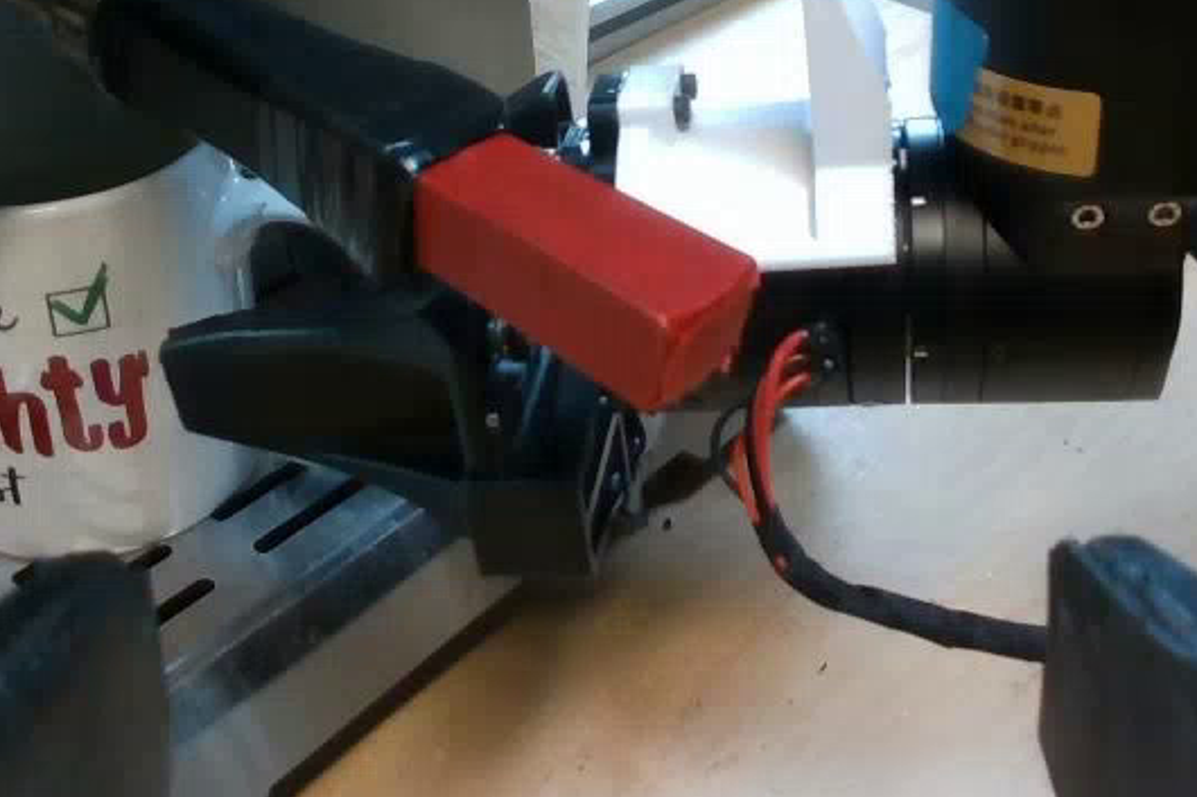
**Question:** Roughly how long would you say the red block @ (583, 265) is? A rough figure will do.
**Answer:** About 5 centimeters

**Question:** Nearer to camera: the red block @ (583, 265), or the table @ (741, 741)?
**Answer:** The red block

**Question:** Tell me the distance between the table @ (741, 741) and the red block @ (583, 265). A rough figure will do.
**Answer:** About 21 centimeters

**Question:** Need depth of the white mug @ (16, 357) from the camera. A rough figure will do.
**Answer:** About 27 centimeters

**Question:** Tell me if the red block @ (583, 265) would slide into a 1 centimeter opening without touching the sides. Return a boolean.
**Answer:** False

